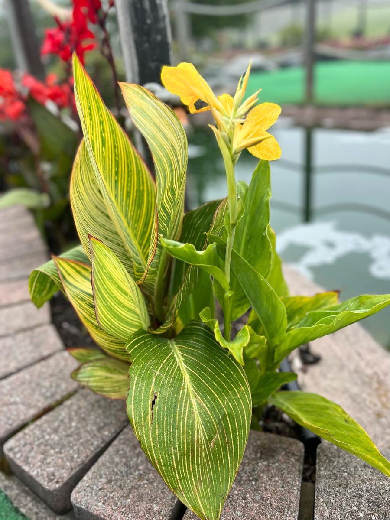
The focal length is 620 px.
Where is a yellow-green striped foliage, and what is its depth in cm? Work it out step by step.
Pixel: (85, 304)
Opposite edges: (58, 256), (118, 358)
Size in the image = sqrt((118 - 58)^2 + (358 - 256)^2) = 118 px
Physical size ≈ 17.6 cm
Distance = focal length * physical size / size in the image = 620 * 17.6 / 118 = 92.5 cm
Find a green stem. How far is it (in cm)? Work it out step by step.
Pixel: (231, 226)
Opposite edges: (218, 132), (229, 340)
Size in the image = sqrt((229 - 218)^2 + (340 - 132)^2) = 208 px
Physical size ≈ 25.6 cm
Distance = focal length * physical size / size in the image = 620 * 25.6 / 208 = 76.3 cm
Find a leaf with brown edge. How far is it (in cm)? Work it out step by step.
Pixel: (114, 182)
Opposite edges: (74, 55), (149, 292)
Size in the image = sqrt((149 - 74)^2 + (292 - 55)^2) = 249 px
Physical size ≈ 36.7 cm
Distance = focal length * physical size / size in the image = 620 * 36.7 / 249 = 91.4 cm
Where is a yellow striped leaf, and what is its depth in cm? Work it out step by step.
Pixel: (166, 174)
Opposite edges: (151, 93), (161, 322)
Size in the image = sqrt((161 - 151)^2 + (322 - 93)^2) = 229 px
Physical size ≈ 32.5 cm
Distance = focal length * physical size / size in the image = 620 * 32.5 / 229 = 88.0 cm
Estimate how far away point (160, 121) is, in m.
0.879
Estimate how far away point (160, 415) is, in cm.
78.9
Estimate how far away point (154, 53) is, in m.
1.190
